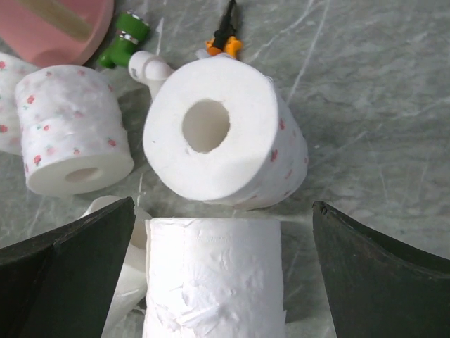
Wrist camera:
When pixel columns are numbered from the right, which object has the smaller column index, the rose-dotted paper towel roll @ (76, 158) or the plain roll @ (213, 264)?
the plain roll
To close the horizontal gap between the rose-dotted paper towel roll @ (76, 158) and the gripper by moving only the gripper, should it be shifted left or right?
left
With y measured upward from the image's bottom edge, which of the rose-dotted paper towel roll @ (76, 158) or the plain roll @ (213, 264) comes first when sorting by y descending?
the rose-dotted paper towel roll
